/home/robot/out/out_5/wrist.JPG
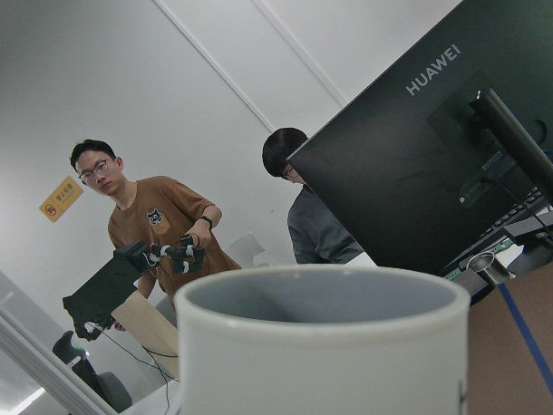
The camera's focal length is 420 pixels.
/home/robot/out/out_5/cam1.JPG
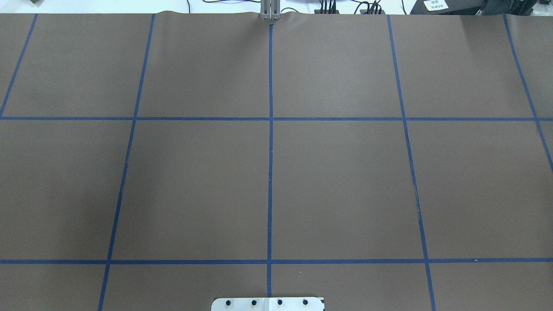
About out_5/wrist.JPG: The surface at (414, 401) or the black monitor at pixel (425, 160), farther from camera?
The black monitor at pixel (425, 160).
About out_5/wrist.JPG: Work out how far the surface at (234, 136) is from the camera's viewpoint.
Approx. 2.61 meters.
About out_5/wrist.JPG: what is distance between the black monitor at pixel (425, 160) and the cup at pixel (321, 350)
Approx. 0.64 meters.
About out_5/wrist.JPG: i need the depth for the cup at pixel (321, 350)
Approx. 0.09 meters.
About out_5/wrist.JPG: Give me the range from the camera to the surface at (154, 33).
Approx. 2.47 meters.
